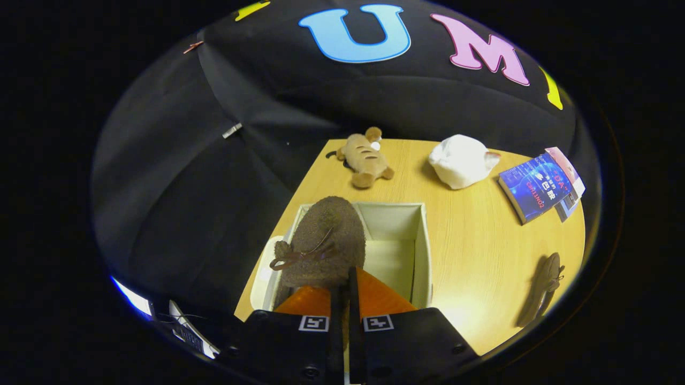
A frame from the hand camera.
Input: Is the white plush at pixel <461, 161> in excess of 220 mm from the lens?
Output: Yes.
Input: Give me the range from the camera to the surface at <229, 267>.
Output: 665 mm.
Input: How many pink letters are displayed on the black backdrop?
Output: There is one pink letter on the black backdrop.
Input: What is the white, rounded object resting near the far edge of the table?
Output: It appears to be a white plush toy.
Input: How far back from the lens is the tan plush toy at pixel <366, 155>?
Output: 474 mm.
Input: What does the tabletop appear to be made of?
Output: The tabletop appears to be made of light-coloured wood or a wood-effect laminate.
